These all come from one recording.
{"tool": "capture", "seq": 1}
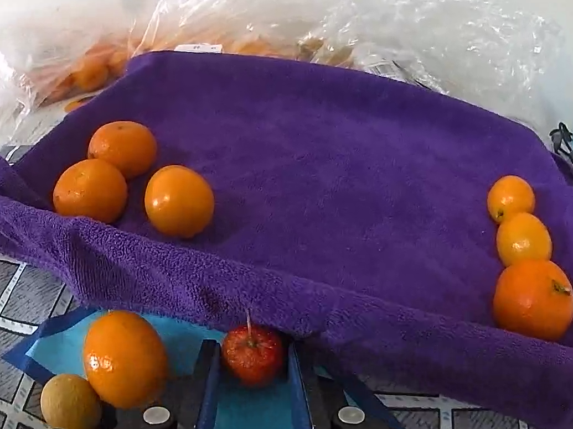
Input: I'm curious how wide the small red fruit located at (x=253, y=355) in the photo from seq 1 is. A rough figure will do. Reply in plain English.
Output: My estimate is 2cm.
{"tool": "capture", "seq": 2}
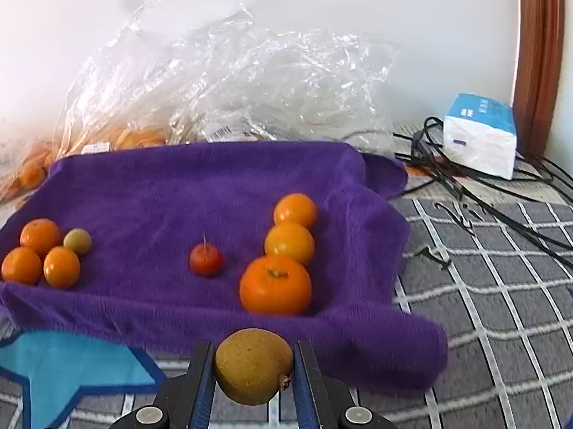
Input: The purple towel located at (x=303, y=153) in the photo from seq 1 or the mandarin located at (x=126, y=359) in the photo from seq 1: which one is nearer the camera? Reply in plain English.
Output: It's the mandarin.
